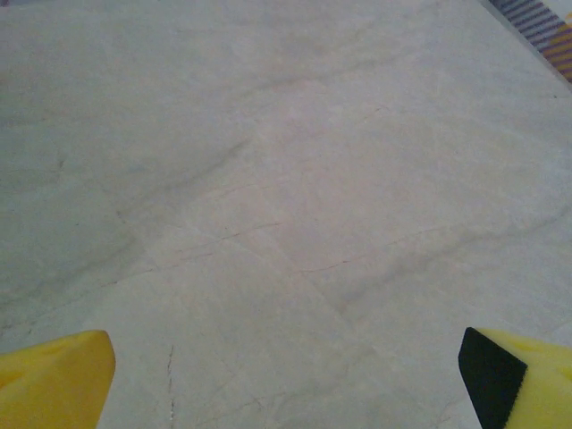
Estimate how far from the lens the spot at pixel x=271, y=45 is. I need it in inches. Around 11.8in.
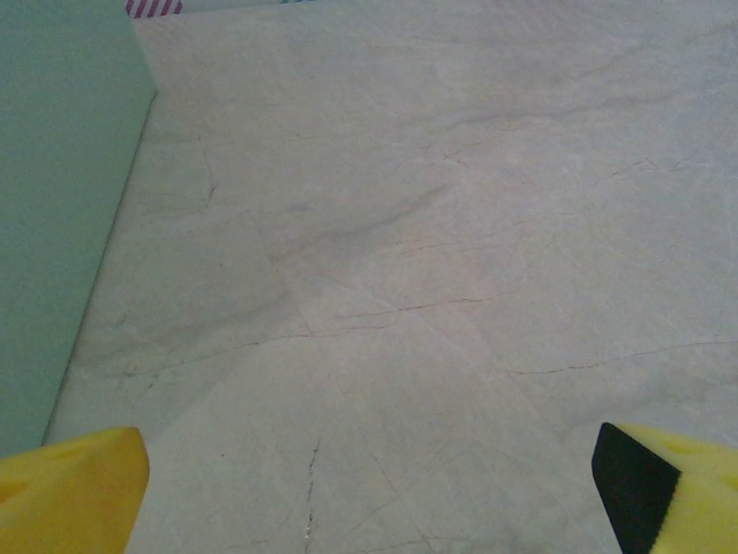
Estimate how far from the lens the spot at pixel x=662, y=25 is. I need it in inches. Around 11.8in.
